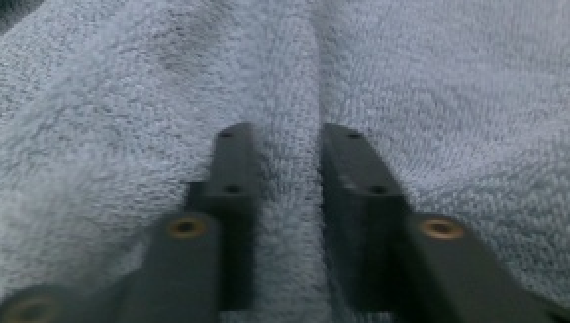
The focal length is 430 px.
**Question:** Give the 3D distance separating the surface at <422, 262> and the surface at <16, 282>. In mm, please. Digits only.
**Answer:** 81

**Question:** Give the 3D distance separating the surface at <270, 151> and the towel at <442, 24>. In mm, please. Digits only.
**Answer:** 93

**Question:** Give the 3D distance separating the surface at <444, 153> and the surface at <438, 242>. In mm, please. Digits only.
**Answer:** 53

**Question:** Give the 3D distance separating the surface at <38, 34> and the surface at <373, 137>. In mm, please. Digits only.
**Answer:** 134

